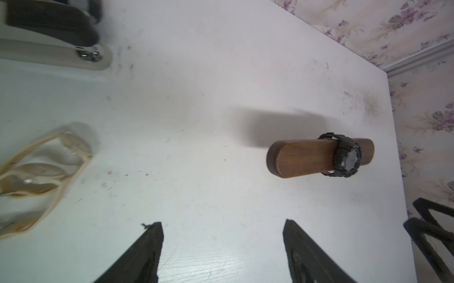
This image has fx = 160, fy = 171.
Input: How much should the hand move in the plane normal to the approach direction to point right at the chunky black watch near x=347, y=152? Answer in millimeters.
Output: Right: 192 mm; down: 41 mm.
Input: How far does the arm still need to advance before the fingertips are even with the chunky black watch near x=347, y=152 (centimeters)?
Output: 15.0 cm.
